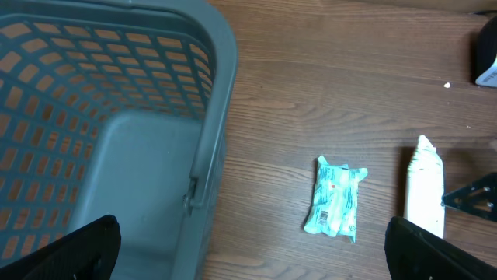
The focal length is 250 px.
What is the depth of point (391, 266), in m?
0.085
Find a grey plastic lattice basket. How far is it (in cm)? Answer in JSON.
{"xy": [118, 67], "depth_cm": 31.9}
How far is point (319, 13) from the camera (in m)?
0.531
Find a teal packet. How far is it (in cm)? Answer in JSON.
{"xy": [331, 218], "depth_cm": 39.8}
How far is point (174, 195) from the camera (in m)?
0.426
